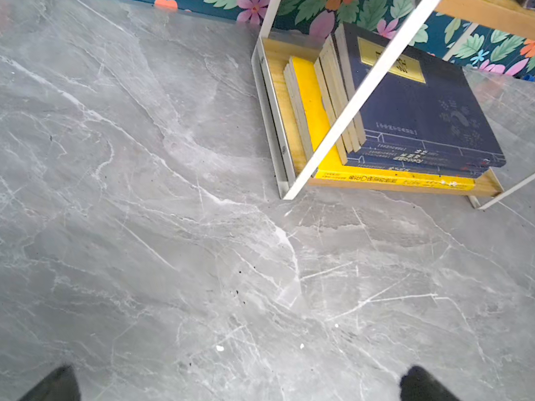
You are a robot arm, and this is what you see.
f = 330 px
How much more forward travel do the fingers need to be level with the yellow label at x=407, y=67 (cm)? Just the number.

32.3

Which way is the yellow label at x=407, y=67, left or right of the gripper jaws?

right

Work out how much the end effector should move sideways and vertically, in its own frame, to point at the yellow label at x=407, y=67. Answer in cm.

right by 18.0; up by 4.1

